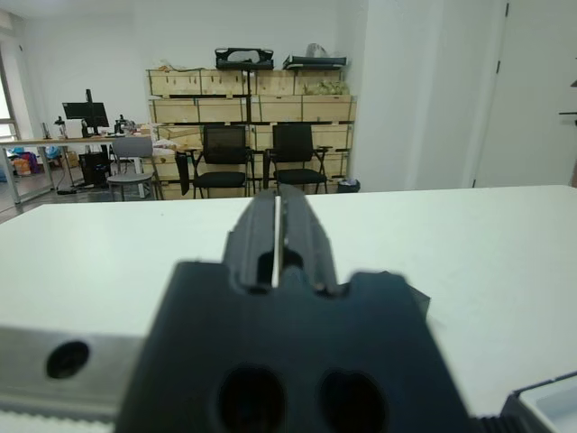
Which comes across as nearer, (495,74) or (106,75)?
(495,74)

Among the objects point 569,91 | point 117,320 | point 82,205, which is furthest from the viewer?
point 569,91

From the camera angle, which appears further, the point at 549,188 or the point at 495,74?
the point at 495,74

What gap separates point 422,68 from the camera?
2286mm

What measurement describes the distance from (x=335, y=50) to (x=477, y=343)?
336.8 centimetres

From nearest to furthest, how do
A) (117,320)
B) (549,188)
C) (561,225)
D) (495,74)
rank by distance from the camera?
1. (117,320)
2. (561,225)
3. (549,188)
4. (495,74)

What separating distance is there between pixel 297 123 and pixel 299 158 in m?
0.348

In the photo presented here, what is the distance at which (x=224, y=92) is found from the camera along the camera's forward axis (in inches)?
108.86

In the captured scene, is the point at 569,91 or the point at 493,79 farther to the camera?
the point at 493,79

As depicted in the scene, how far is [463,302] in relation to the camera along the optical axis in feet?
0.895

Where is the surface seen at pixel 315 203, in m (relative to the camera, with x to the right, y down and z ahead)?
(0.095, -0.035, 0.617)

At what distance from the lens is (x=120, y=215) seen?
21.51 inches

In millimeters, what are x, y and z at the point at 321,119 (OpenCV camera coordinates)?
(480, -1026, 2760)

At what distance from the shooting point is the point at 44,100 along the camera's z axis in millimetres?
3344

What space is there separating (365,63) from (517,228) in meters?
2.404

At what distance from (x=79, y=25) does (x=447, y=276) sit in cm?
446.1

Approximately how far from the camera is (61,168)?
13.055 ft

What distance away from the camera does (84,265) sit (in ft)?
1.175

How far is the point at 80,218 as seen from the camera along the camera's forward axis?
531 millimetres

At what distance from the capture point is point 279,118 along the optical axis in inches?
109.26

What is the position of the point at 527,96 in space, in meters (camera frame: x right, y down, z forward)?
(1.885, -0.912, 1.920)

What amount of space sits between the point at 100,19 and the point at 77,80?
2.579 feet

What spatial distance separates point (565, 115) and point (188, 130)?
311.0 cm
